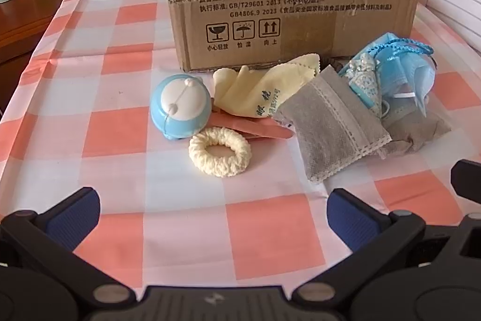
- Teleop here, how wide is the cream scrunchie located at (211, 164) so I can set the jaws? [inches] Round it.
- 2 inches
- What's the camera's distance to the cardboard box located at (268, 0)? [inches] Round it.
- 12 inches
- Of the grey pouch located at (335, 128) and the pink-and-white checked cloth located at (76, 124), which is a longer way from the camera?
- the pink-and-white checked cloth
